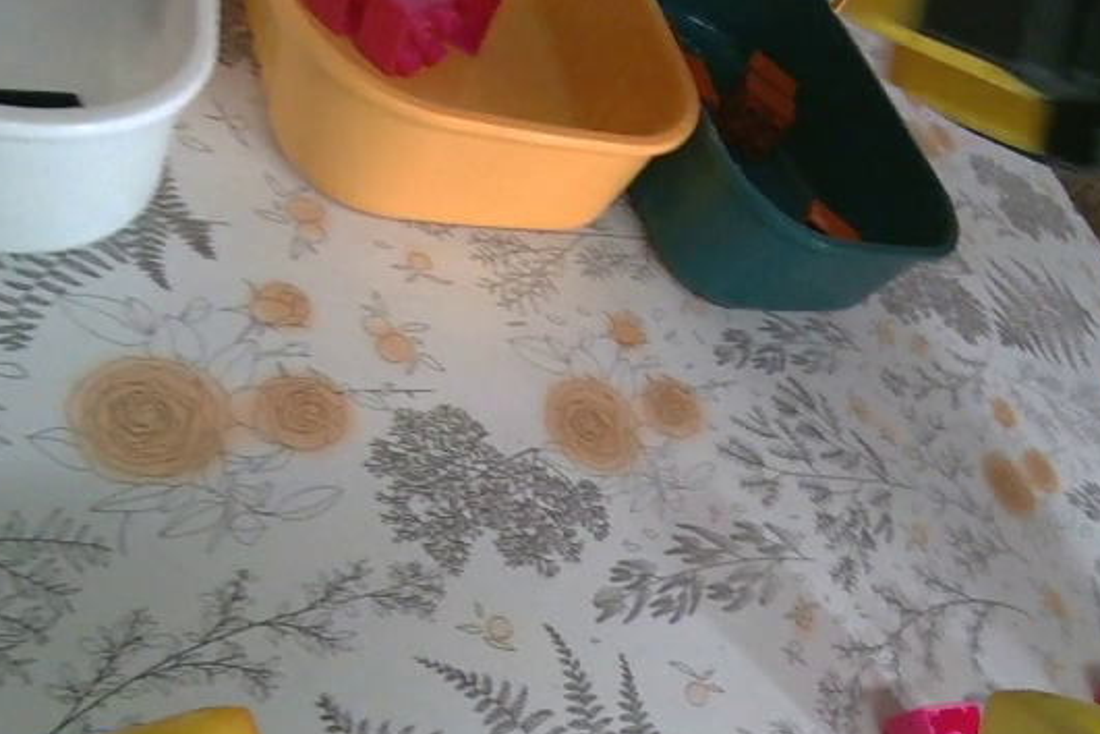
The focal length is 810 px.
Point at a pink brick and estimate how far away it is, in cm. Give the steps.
Location: (411, 17)
Edges: (368, 3), (443, 38)
Span in the image = sqrt((443 - 368)^2 + (38 - 3)^2) = 83 px
True span ≈ 3.2 cm
Depth = focal length * true span / span in the image = 810 * 3.2 / 83 = 31.2 cm
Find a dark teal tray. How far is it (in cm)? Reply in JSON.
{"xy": [724, 214], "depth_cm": 33.2}
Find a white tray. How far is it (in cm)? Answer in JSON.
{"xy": [106, 23], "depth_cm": 27.7}
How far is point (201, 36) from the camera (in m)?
0.212
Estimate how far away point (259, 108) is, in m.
0.297
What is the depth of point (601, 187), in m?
0.314
